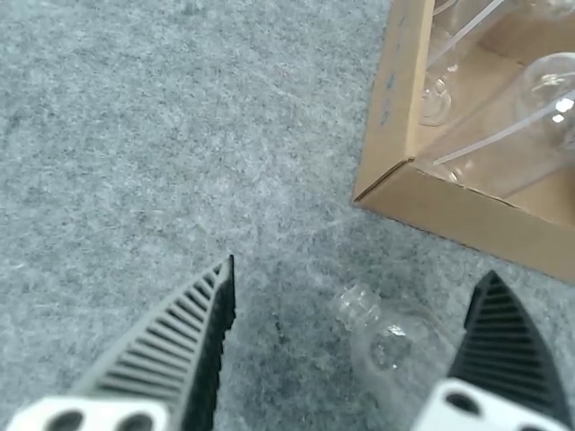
* **distance from point x=246, y=58 to point x=275, y=264 (m):** 0.105
* **measured depth of point x=508, y=365 (m):** 0.092
* **point x=349, y=325 → point x=510, y=390 length (m):** 0.091
* **far object point x=225, y=365 vs point x=154, y=21:** point x=154, y=21
* **point x=246, y=58 depth estimate (m):** 0.204
* **point x=275, y=264 z distance from camera (m):** 0.175
* **farther from viewpoint point x=510, y=390 vs point x=349, y=325:** point x=349, y=325
